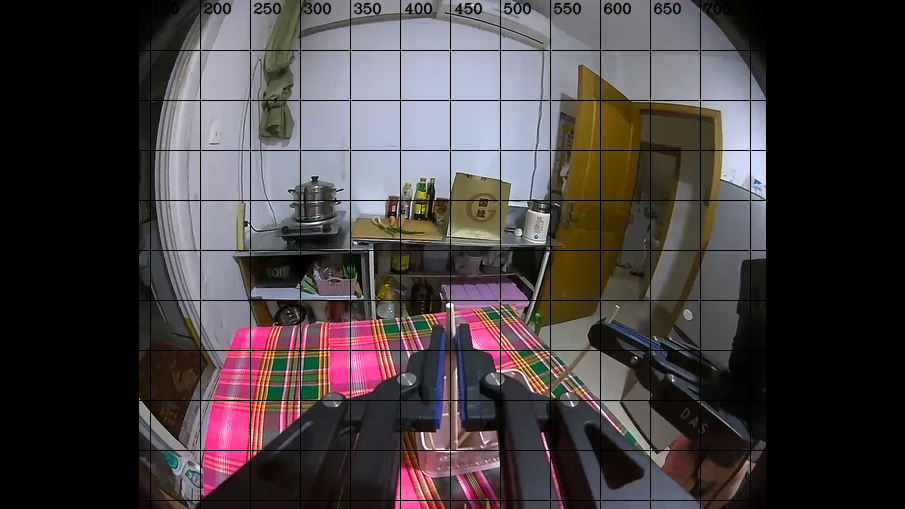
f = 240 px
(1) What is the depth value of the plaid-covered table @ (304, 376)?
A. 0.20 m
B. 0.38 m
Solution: B. 0.38 m
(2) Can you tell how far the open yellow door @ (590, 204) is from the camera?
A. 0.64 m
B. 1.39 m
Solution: B. 1.39 m
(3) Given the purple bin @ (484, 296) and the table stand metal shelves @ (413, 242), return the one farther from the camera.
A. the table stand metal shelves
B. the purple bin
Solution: B. the purple bin
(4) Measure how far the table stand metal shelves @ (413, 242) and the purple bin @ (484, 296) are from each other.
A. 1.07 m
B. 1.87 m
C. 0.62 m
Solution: C. 0.62 m
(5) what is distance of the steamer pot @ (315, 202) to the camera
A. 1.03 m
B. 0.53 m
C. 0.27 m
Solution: A. 1.03 m
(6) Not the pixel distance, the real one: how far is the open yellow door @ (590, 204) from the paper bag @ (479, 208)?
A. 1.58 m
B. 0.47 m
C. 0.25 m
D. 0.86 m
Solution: D. 0.86 m
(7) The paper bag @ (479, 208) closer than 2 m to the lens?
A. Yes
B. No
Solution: A. Yes
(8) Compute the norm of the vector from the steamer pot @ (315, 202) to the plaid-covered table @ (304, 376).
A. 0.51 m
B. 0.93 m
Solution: B. 0.93 m
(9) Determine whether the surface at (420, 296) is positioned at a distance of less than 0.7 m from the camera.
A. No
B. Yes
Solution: A. No
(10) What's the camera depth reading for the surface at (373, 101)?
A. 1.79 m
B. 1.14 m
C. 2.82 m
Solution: B. 1.14 m
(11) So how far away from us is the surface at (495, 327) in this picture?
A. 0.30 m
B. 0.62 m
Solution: B. 0.62 m
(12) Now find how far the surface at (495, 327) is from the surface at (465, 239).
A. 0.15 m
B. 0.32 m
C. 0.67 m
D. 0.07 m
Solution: C. 0.67 m
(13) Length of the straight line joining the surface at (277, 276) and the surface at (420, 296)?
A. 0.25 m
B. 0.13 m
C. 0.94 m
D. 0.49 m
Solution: C. 0.94 m
